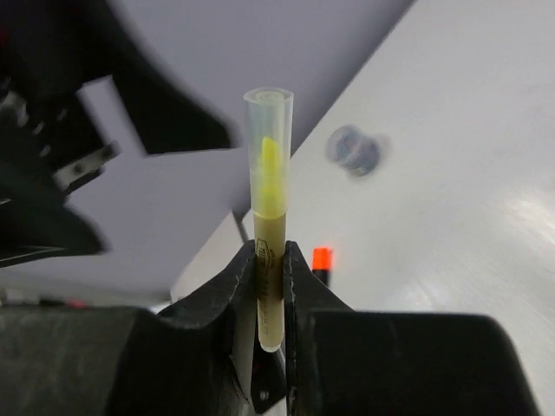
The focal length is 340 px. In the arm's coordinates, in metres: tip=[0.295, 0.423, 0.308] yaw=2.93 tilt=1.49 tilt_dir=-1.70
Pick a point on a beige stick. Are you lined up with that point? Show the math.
Beige stick: pixel (270, 217)
Where the gripper would land if lowered vertically: (494, 344)
Gap right in the image ~ 0.026 m (measured in the arm's xy plane; from this camera angle, the point appears left of the landing spot)
Gap up in the image ~ -0.006 m (measured in the arm's xy plane; from this camera angle, the point appears above the landing spot)
Image right, in the arm's axes = (cos(yaw), sin(yaw)) = (cos(2.93), sin(2.93)) = (-0.978, 0.210)
Image up, in the arm's axes = (-sin(yaw), cos(yaw)) = (-0.210, -0.978)
Move = gap right * image right + gap up * image up = 0.026 * (-0.978, 0.210) + (-0.006) * (-0.210, -0.978) = (-0.024, 0.011) m
Target = tip + move = (0.295, 0.423) + (-0.024, 0.011) = (0.271, 0.434) m
Distance to move = sqrt((-0.024)**2 + 0.011**2) = 0.026 m
Lined up (within 0.02 m)? 0.026 >= 0.02, so no
